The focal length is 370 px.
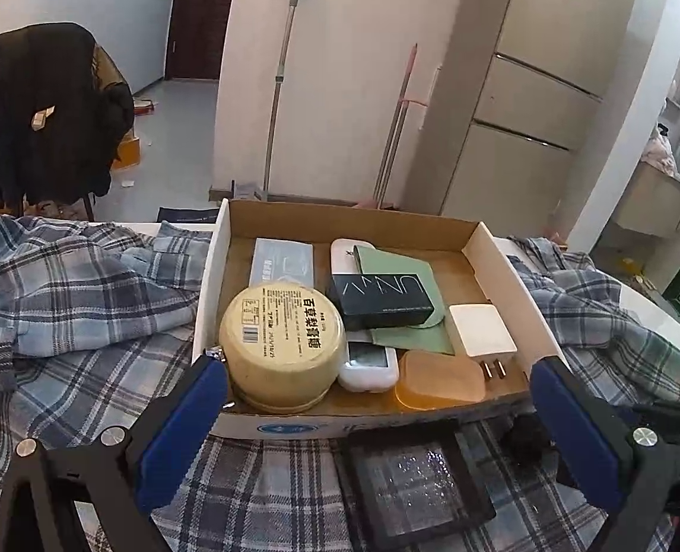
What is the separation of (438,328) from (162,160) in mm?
2159

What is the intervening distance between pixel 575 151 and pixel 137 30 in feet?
11.537

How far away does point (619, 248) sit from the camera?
2.152 metres

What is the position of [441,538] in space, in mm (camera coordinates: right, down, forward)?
(50, 145, 156)

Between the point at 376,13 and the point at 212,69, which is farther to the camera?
the point at 212,69

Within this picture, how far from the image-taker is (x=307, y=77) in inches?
53.68

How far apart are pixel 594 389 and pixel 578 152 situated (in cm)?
130.0

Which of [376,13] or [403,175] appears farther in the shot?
[403,175]

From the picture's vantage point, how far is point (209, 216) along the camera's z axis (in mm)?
1583

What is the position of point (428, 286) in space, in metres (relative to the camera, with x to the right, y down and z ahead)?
(0.072, 0.009, 0.293)

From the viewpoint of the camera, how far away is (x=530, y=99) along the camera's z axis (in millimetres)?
1021

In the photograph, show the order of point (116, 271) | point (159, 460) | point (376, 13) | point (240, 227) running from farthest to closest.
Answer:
point (376, 13) → point (240, 227) → point (116, 271) → point (159, 460)

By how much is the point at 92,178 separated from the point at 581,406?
151.2 cm

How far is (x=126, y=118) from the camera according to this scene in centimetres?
103.7

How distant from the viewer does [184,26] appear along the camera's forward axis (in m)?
3.040

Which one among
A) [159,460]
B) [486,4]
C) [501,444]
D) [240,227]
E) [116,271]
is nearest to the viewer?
[159,460]

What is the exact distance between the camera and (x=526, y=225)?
4.558 feet

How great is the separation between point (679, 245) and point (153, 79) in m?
4.934

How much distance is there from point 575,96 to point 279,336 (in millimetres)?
1375

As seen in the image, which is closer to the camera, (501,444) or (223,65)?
(501,444)

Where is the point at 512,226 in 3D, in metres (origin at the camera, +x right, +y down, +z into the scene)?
(0.714, -0.200, 1.387)

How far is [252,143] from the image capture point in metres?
1.540

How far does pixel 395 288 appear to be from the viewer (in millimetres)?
246
